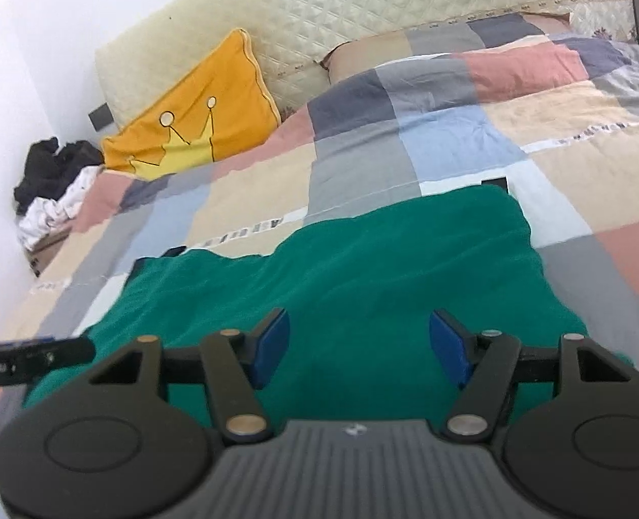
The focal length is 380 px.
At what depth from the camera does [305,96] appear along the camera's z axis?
1017mm

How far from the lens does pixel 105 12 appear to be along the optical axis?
982 mm

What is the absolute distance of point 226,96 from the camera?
0.915 meters

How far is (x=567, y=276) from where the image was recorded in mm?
283

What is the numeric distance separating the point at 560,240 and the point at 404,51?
0.661m

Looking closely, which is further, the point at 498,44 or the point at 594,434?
the point at 498,44

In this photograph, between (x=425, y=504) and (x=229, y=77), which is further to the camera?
(x=229, y=77)

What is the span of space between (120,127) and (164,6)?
0.459 m

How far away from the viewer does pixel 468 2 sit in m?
0.788

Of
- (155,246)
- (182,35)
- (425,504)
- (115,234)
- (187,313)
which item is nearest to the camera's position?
(425,504)

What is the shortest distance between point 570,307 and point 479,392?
25.9 centimetres

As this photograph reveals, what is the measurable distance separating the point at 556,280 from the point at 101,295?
0.668m

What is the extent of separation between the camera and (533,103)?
55.7 centimetres

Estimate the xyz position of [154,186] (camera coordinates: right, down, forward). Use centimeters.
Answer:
(-42.8, -17.9, 89.3)

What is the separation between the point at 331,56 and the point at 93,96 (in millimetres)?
992

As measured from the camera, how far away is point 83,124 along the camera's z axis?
1.291 m

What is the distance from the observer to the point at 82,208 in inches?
36.84

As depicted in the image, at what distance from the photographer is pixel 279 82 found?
1003mm

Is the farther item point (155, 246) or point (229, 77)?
point (229, 77)

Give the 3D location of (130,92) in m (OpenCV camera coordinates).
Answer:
(-0.669, -0.553, 1.089)

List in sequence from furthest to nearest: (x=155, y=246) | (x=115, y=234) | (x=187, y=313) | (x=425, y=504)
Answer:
(x=115, y=234) > (x=155, y=246) > (x=187, y=313) > (x=425, y=504)

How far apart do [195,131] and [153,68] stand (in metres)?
0.355

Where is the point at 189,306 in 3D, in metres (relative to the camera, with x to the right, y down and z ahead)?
(-0.135, 0.050, 0.375)
